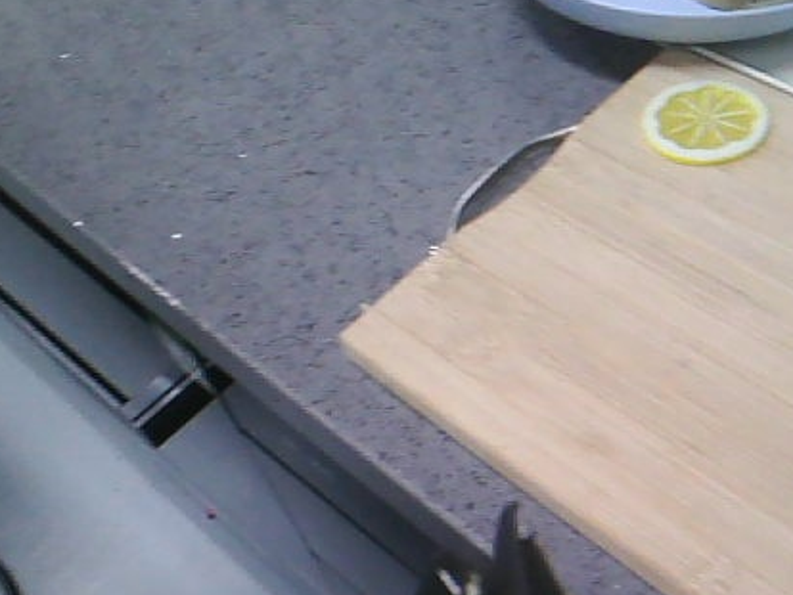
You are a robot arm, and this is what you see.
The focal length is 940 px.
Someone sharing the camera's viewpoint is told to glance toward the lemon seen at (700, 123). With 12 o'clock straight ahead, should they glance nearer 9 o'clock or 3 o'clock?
3 o'clock

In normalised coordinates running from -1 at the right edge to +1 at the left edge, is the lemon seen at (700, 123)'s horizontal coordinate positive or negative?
negative

